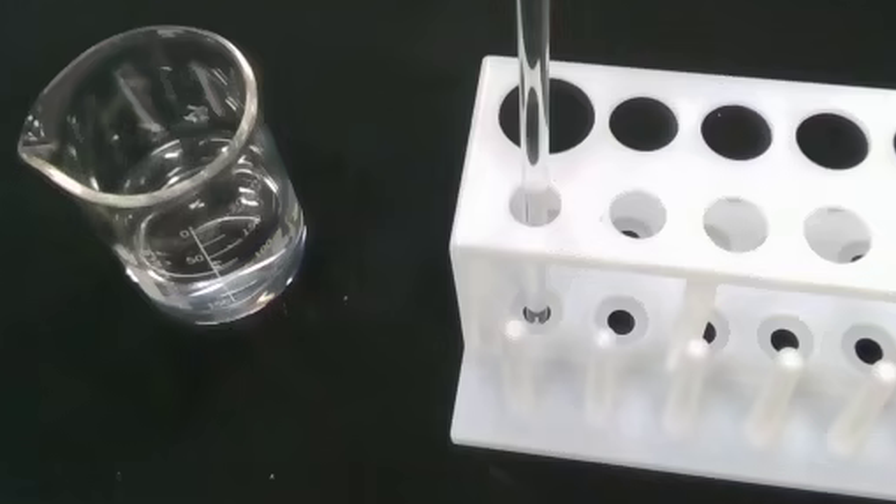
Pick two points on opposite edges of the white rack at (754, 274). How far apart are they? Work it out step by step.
True span ≈ 13.2 cm
Opposite edges: (742, 480), (775, 82)
Span in pixels = √((775 - 742)² + (480 - 82)²) = 399 px
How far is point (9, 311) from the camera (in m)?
0.401
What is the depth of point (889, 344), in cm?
38.0
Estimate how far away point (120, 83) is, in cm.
36.1
